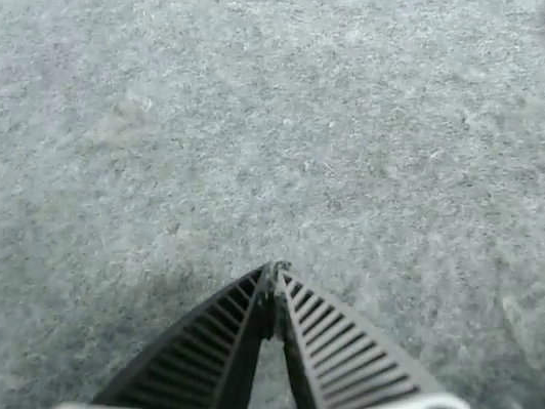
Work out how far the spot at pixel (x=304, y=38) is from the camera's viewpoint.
10.9 inches.
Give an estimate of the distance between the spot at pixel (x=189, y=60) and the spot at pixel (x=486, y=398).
9.1 inches.
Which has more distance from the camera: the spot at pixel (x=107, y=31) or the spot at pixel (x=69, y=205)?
The spot at pixel (x=107, y=31).
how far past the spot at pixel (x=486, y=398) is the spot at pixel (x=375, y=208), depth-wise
1.9 inches.
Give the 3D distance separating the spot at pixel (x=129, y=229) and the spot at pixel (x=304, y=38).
6.0 inches.
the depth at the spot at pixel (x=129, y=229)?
8.6 inches.
